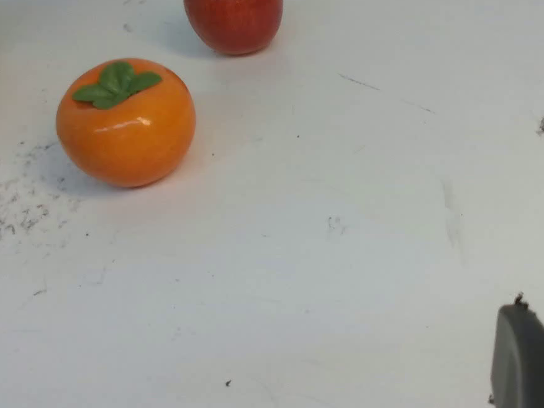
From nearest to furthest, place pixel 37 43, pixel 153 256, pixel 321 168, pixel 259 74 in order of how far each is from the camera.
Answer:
pixel 153 256 < pixel 321 168 < pixel 259 74 < pixel 37 43

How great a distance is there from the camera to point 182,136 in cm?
34.9

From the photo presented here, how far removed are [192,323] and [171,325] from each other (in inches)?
0.40

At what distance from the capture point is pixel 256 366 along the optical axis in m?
0.26

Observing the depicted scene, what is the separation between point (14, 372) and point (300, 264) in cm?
14.5

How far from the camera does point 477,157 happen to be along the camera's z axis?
329mm

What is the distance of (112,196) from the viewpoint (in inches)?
14.41

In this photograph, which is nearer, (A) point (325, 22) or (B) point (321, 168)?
(B) point (321, 168)

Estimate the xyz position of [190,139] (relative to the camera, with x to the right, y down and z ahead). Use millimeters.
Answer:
(-50, -40, 359)

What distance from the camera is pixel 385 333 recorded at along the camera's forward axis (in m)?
0.25

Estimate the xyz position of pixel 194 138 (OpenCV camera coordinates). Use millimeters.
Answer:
(-53, -45, 399)

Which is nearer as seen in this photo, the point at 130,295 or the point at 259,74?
the point at 130,295

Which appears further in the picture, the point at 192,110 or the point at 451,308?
the point at 192,110

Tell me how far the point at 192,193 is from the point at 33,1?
1.412 feet

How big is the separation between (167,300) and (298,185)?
0.10 metres

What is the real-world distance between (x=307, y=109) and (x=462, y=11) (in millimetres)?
181

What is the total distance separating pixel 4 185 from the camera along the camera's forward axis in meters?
0.40

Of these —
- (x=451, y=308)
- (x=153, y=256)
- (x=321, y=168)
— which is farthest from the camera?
(x=321, y=168)

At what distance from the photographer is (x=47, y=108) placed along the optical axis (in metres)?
0.47

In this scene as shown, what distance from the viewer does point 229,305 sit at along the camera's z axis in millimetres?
284

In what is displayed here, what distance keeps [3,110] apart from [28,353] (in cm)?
25.7

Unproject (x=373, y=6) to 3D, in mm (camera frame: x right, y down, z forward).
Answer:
(92, -179, 505)

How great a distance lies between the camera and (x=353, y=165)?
1.135 ft
